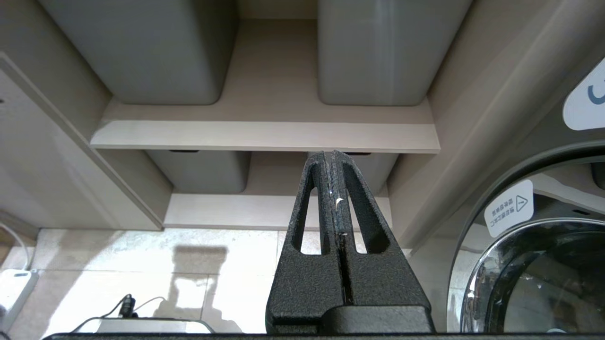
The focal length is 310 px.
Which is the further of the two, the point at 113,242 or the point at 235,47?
the point at 113,242

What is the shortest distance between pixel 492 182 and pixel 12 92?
2.346 feet

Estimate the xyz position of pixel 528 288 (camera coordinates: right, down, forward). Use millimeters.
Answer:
(295, 152, 392)

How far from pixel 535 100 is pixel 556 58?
52 millimetres

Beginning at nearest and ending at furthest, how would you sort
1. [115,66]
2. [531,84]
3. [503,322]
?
1. [531,84]
2. [503,322]
3. [115,66]

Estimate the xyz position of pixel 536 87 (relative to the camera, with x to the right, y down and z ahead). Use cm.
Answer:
(27.6, -10.1, 35.4)

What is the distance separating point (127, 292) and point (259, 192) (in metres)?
0.458

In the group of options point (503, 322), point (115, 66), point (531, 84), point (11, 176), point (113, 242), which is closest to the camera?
point (531, 84)

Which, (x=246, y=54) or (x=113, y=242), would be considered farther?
(x=113, y=242)

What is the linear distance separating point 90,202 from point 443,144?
2.734 feet

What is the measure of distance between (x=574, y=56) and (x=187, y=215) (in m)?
0.914

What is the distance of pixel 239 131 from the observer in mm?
599

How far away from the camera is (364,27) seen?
0.467m

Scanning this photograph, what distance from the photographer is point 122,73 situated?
55.5 cm

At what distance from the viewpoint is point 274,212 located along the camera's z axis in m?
0.923

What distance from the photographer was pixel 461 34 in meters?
0.480

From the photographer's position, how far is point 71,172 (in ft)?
2.103

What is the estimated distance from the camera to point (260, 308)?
2.677ft

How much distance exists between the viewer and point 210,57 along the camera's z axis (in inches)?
22.13

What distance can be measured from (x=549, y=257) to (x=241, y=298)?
0.703 m

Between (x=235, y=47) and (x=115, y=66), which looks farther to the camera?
(x=235, y=47)

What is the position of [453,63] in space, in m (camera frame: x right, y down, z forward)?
(0.252, -0.185, 0.507)

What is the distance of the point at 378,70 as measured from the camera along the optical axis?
0.540m
